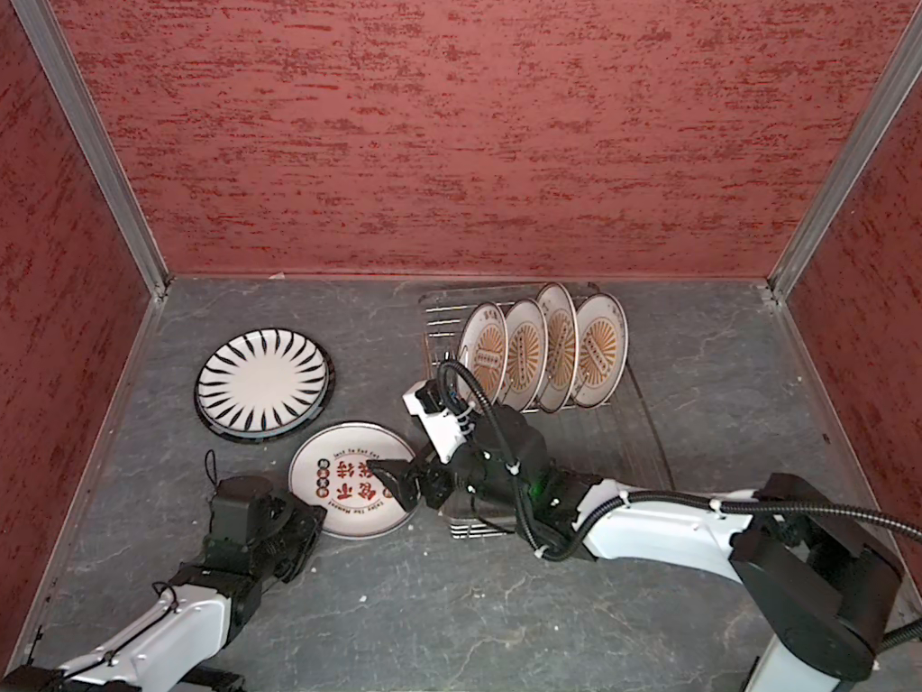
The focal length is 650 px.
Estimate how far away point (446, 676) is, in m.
0.804
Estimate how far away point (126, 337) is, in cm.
120.1
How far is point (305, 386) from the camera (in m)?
1.052
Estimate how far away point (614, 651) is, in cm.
82.5
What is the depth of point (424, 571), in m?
0.888
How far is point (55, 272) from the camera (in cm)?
95.0
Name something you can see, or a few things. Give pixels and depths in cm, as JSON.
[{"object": "white blue striped plate", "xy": [263, 382], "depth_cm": 106.4}, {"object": "brown rimmed cream plate", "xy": [247, 395], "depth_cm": 104.2}, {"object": "white rear sunburst plate", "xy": [604, 334], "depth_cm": 100.8}]
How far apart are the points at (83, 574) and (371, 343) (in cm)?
54.9
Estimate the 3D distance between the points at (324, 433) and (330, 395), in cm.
8.4
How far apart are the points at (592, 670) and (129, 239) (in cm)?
102.9
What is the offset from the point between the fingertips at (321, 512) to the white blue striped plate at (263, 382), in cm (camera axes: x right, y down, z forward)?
-12.3, -17.0, 15.3
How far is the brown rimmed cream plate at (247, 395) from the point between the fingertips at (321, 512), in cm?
24.6
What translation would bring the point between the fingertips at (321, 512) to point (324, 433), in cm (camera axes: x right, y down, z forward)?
-1.0, -9.8, 8.4
